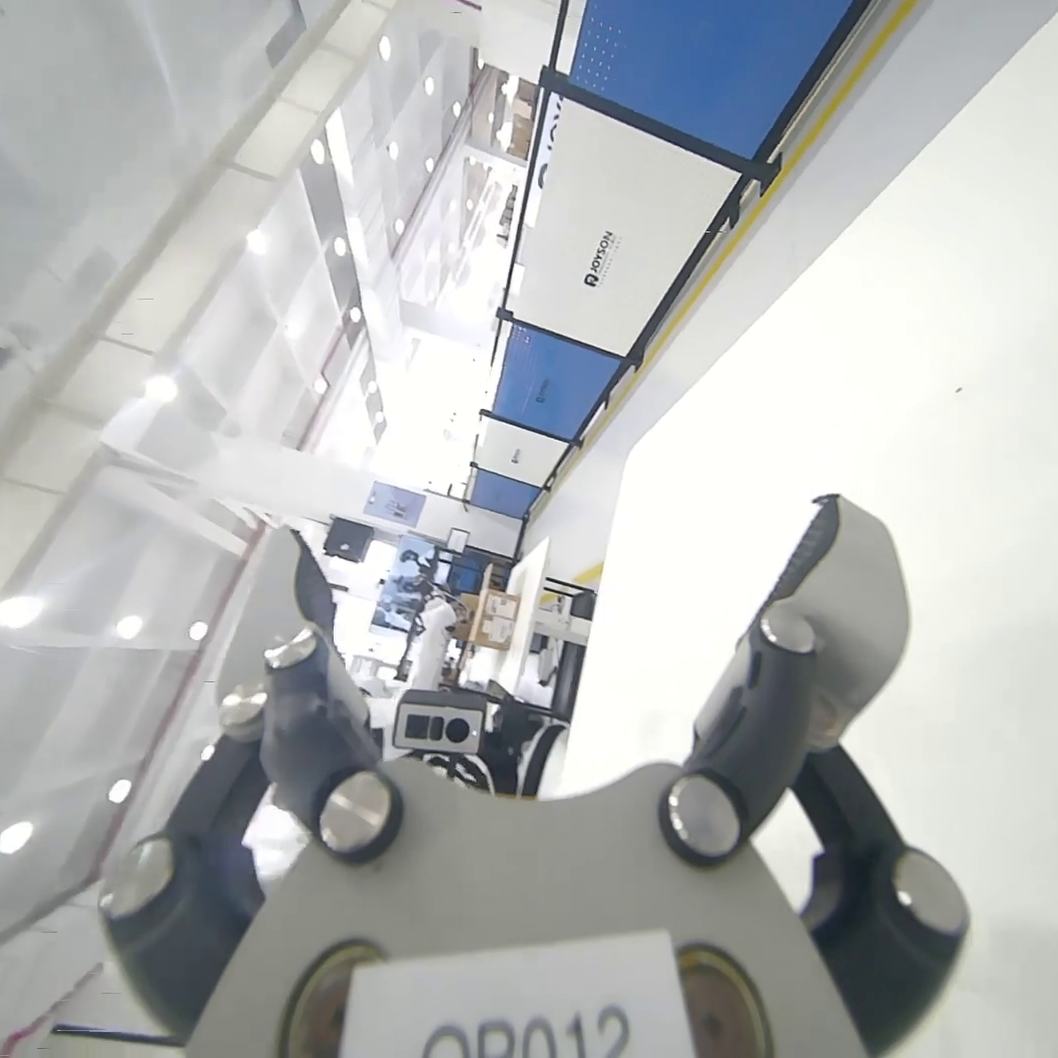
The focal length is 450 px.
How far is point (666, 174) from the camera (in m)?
2.031
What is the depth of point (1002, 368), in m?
0.232
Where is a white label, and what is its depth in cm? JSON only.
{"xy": [606, 997], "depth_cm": 4.7}
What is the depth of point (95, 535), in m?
3.121
